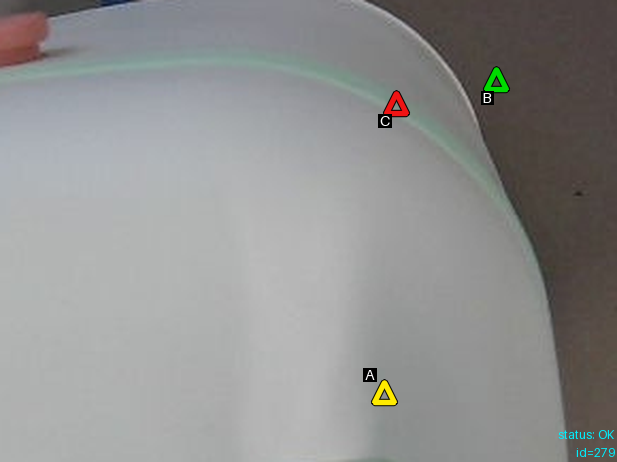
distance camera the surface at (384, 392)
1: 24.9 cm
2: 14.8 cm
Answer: 2
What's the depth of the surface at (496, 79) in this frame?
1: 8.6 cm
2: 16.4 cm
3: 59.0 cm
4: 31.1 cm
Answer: 4
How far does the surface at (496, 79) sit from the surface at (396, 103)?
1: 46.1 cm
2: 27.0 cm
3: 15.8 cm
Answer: 3
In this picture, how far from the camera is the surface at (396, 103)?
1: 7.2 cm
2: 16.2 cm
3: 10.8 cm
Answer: 2
